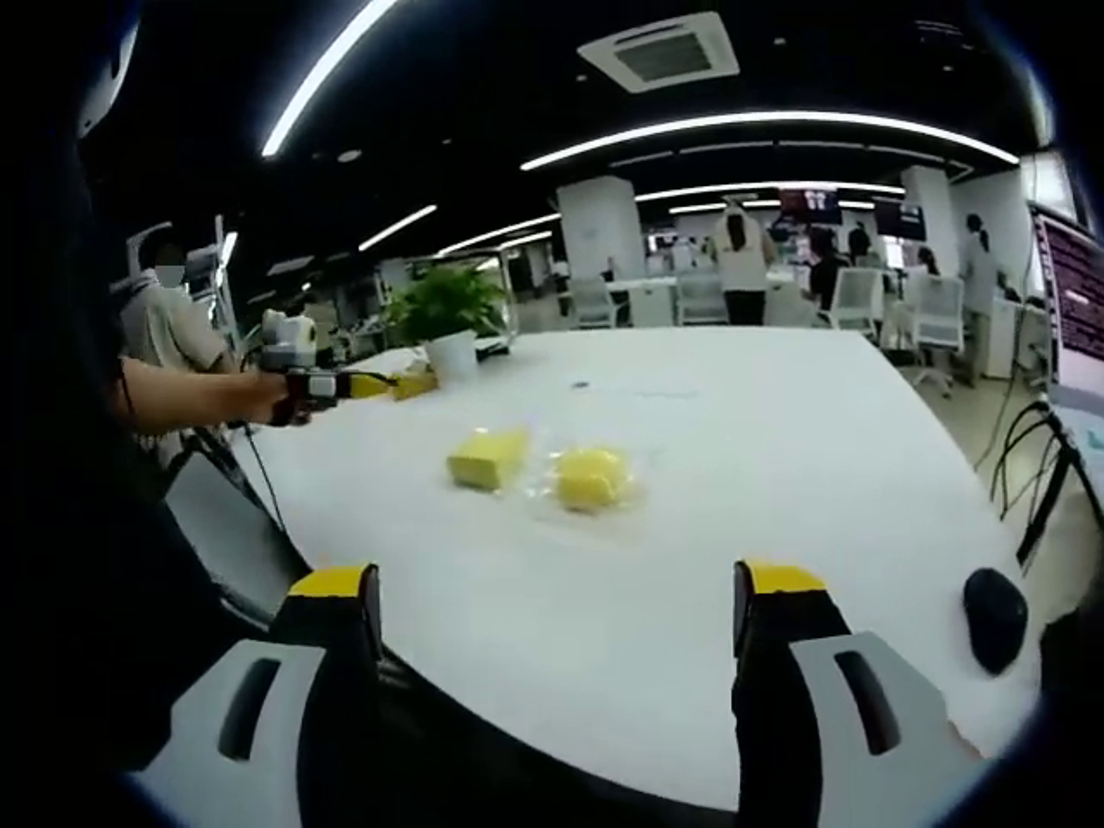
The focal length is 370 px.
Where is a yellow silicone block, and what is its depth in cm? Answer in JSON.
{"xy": [489, 457], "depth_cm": 43.6}
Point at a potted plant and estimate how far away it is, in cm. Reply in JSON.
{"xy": [451, 309], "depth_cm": 92.3}
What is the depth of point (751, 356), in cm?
74.5
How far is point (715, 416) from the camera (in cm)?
51.4
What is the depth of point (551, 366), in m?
0.940
